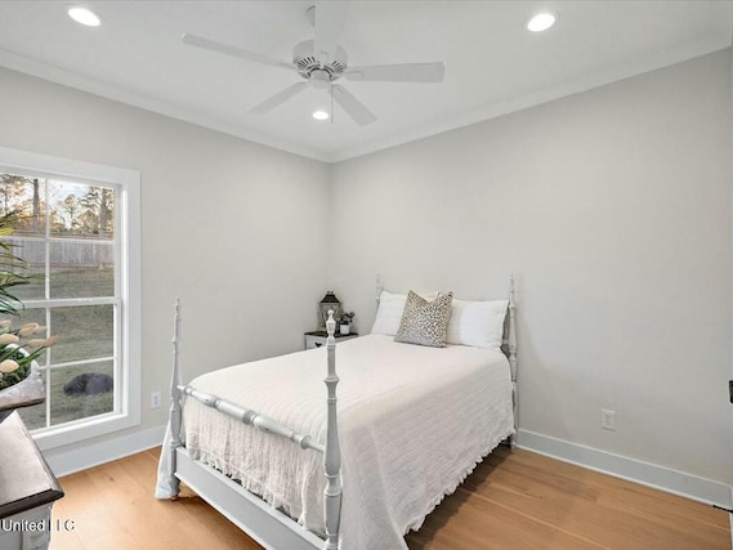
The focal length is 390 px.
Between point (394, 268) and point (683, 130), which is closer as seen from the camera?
point (683, 130)

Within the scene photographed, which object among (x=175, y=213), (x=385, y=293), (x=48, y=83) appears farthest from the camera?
(x=385, y=293)

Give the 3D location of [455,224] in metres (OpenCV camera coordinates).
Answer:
(0.77, -0.43, 3.32)

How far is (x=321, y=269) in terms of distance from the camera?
14.1 feet

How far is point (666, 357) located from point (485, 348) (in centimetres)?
110

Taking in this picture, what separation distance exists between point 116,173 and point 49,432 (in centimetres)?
180

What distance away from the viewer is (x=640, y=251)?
7.89 ft

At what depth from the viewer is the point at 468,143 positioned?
10.7 ft

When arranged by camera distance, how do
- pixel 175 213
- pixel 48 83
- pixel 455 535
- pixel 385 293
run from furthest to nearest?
1. pixel 385 293
2. pixel 175 213
3. pixel 48 83
4. pixel 455 535

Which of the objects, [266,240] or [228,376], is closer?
[228,376]

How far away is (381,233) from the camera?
3.87 meters

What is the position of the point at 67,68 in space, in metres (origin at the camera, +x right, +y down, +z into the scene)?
(-1.93, -1.34, 2.55)

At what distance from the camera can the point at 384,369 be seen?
2.32 m

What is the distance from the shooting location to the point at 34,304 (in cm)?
256

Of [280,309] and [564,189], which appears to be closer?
[564,189]

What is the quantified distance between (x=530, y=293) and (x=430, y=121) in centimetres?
169

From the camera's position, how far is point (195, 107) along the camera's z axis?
311 centimetres

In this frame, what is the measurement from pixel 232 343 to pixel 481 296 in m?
2.20

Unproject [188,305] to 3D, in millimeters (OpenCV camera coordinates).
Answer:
(-1454, 253, 3205)

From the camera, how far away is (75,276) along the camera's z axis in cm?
277

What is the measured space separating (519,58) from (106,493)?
3.66 metres

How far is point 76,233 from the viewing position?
110 inches

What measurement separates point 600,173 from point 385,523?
97.2 inches
